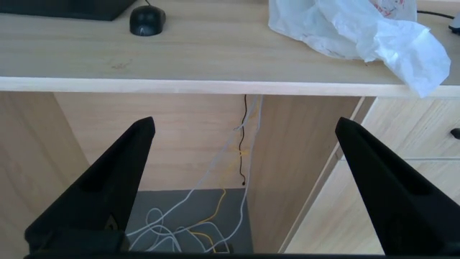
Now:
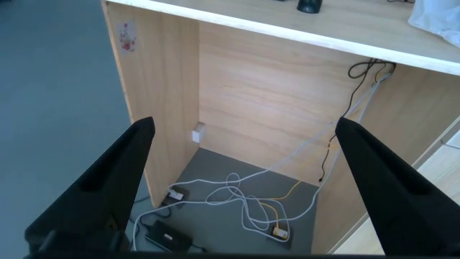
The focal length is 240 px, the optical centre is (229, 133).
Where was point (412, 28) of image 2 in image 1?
[275, 33]
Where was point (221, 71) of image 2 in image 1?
[90, 105]
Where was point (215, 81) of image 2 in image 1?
[88, 118]
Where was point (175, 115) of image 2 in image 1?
[41, 180]
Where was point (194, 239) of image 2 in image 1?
out of view
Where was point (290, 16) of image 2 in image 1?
[119, 48]
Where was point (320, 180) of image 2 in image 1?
[243, 183]
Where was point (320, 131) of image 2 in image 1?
[228, 138]
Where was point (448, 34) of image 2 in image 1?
[311, 41]
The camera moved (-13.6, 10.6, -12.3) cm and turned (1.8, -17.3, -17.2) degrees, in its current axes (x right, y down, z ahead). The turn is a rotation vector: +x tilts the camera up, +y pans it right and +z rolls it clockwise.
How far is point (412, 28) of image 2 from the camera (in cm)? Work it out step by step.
Match in image 1: (275, 33)
Lens distortion: small
Without the rotation = (275, 33) rotated by (-1.8, 17.3, 17.2) degrees = (387, 61)
Shift in y = 61 - 28 = 33 px
Pixels from centre = 61 - 133 = -72 px
Depth = (focal length * move down - pixels from centre * move ahead) / shift = (240 * 10.6 - (-72) * (-12.3)) / 33 = (2544 - 885.6) / 33 = 1658.4 / 33 = 50.3 cm
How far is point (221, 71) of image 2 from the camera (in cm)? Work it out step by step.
Match in image 1: (90, 105)
Lens distortion: small
Without the rotation = (90, 105) rotated by (-1.8, 17.3, 17.2) degrees = (185, 90)
Shift in x = 185 - 221 = -36 px
Pixels from centre = 185 - 229 = -44 px
Depth = (focal length * move right - pixels from centre * move ahead) / shift = (240 * (-13.6) - (-44) * (-12.3)) / (-36) = (-3264 - 541.2) / (-36) = -3805.2 / (-36) = 105.7 cm
